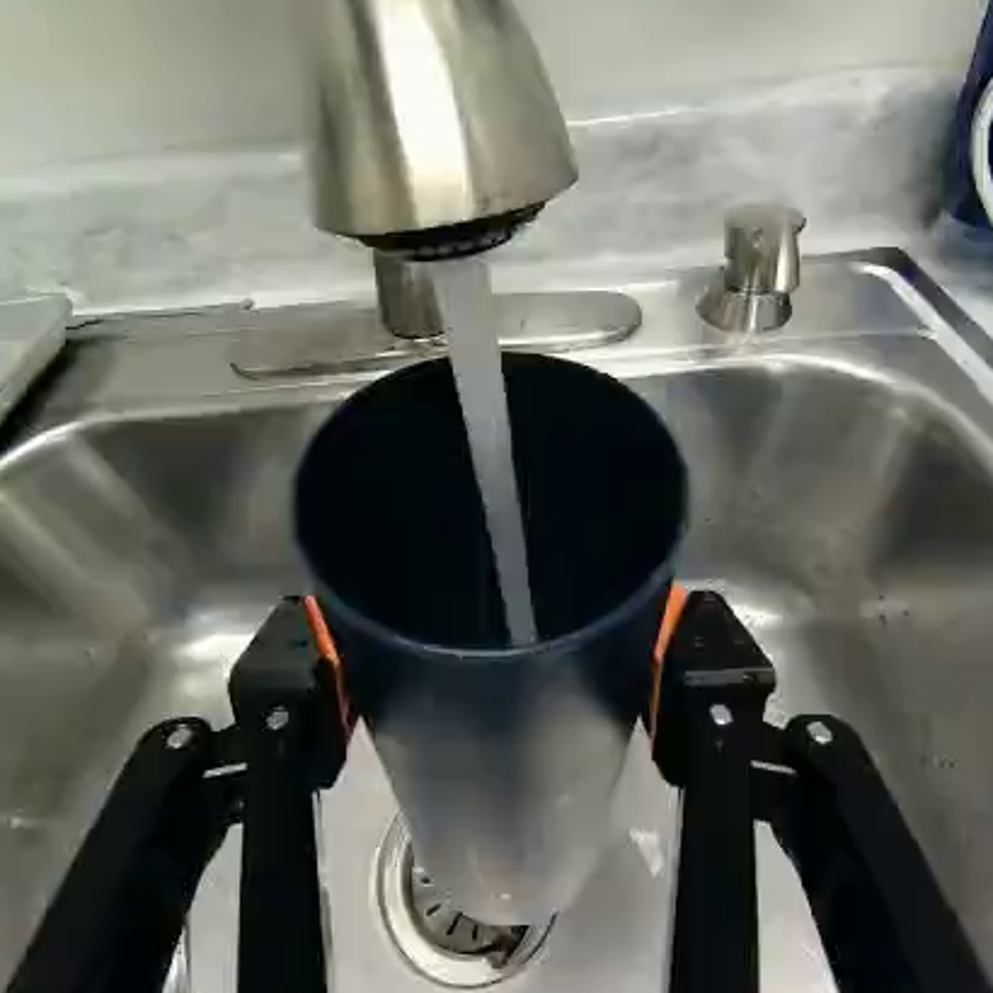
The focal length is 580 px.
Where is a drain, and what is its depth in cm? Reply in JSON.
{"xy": [451, 936], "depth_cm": 33.9}
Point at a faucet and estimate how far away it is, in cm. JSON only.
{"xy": [432, 90], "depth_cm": 9.5}
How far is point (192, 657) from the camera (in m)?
0.442
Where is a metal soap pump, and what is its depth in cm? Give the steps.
Position in the image: (756, 267)
Opposite edges: (725, 261), (798, 278)
Apparent span = √((798 - 725)² + (278 - 261)²) = 75 px
True span ≈ 4.2 cm
Distance = focal length × true span / apparent span = 580 × 4.2 / 75 = 32.5 cm
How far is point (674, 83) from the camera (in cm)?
36.8
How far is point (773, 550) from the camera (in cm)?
39.9
